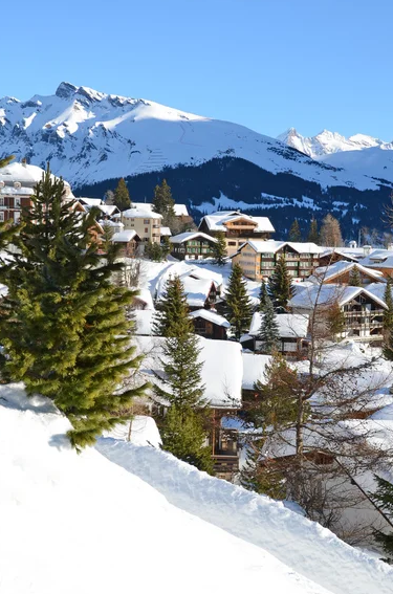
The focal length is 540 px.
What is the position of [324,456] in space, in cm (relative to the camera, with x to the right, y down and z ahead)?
(608, 758, 2579)

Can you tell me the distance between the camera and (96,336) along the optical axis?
10794mm

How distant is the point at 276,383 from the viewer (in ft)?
62.1

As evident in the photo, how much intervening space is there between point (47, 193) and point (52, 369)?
639cm

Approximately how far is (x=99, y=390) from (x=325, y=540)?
665cm

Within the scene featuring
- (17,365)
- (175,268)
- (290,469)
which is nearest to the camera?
(17,365)

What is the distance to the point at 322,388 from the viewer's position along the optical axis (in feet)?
60.9

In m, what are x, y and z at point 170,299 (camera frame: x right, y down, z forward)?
(-1.95, 0.16, 40.24)

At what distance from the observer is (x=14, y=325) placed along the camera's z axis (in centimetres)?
1091

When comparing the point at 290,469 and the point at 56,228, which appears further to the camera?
the point at 290,469

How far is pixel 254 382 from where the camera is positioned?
36.9m

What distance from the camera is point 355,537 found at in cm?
1913

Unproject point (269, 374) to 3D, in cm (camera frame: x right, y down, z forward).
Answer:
(320, 339, 2368)

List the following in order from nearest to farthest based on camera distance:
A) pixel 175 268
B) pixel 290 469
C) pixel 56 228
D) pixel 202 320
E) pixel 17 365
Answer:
pixel 17 365
pixel 56 228
pixel 290 469
pixel 202 320
pixel 175 268

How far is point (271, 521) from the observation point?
13.5 metres

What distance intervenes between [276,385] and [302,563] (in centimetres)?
742

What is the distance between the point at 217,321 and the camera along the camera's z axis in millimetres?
54475

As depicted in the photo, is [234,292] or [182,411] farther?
[234,292]

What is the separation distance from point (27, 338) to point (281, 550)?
24.4ft

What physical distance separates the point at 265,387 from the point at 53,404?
12.7m

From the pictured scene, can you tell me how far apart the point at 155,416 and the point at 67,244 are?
2174 cm

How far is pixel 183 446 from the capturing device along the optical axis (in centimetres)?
2345
